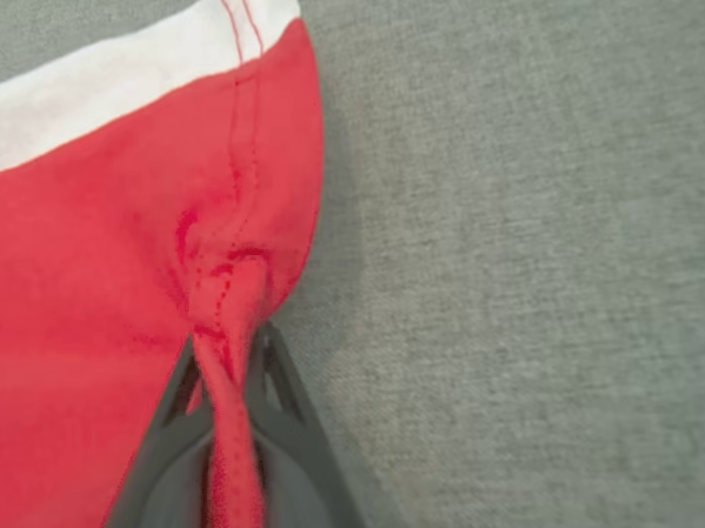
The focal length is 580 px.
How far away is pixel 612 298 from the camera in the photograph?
118 millimetres

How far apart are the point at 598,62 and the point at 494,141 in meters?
0.03

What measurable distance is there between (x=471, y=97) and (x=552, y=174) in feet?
0.09

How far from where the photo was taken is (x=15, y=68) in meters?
0.17

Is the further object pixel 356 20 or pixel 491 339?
pixel 356 20

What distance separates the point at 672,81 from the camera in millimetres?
138

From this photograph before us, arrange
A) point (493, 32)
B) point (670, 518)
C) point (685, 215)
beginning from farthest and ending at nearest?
point (493, 32) → point (685, 215) → point (670, 518)

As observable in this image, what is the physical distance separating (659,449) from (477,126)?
7.3 centimetres

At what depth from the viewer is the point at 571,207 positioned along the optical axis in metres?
0.13

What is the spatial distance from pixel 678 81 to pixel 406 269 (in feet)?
0.23

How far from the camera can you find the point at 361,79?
15.0 centimetres

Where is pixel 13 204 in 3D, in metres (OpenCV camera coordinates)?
(-0.080, -0.015, 0.126)

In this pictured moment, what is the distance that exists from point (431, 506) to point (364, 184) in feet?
0.22

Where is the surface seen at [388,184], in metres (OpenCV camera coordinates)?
(0.007, -0.018, 0.135)

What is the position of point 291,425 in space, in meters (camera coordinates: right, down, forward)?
(-0.008, 0.022, 0.079)

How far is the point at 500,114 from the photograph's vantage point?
0.459ft

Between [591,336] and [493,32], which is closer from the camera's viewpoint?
[591,336]

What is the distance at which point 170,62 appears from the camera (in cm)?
13.6

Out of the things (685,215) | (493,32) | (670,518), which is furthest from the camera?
(493,32)

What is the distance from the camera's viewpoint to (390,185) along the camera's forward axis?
134mm

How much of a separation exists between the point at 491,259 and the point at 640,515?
0.05m

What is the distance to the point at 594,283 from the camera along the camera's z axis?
0.12 meters
